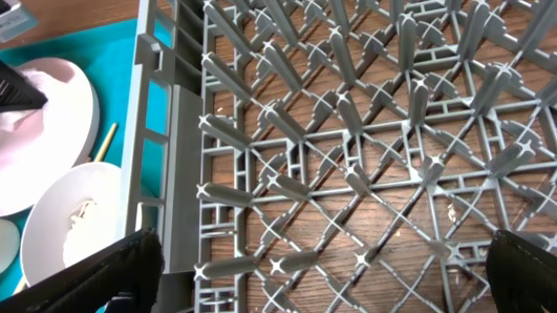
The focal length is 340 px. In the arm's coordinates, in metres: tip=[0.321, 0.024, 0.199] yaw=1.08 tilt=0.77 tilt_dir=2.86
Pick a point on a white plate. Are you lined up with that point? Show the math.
White plate: pixel (36, 151)
Where the gripper would land if it went straight down: (371, 239)
Gap right in the picture ≈ -0.377 m
Gap up in the picture ≈ 0.091 m
Picture right, in the arm's axes = (cos(yaw), sin(yaw)) = (cos(1.08), sin(1.08)) = (0.471, 0.882)
Picture up, in the arm's axes = (-sin(yaw), cos(yaw)) = (-0.882, 0.471)
Move = gap right × picture right + gap up × picture up = -0.377 × (0.471, 0.882) + 0.091 × (-0.882, 0.471) = (-0.258, -0.290) m
New position = tip + move = (0.321, 0.024) + (-0.258, -0.290) = (0.063, -0.266) m
Length of the move = √((-0.258)² + (-0.290)²) = 0.388 m
Lined up (within 0.02 m)? 0.388 ≥ 0.02, so no
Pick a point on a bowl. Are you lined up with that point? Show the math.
Bowl: pixel (91, 182)
Where the gripper would land if it went straight down: (371, 239)
Gap right in the picture ≈ -0.265 m
Gap up in the picture ≈ 0.050 m
Picture right, in the arm's axes = (cos(yaw), sin(yaw)) = (cos(1.08), sin(1.08)) = (0.471, 0.882)
Picture up, in the arm's axes = (-sin(yaw), cos(yaw)) = (-0.882, 0.471)
Move = gap right × picture right + gap up × picture up = -0.265 × (0.471, 0.882) + 0.050 × (-0.882, 0.471) = (-0.169, -0.210) m
New position = tip + move = (0.321, 0.024) + (-0.169, -0.210) = (0.152, -0.186) m
Length of the move = √((-0.169)² + (-0.210)²) = 0.270 m
Lined up (within 0.02 m)? 0.270 ≥ 0.02, so no
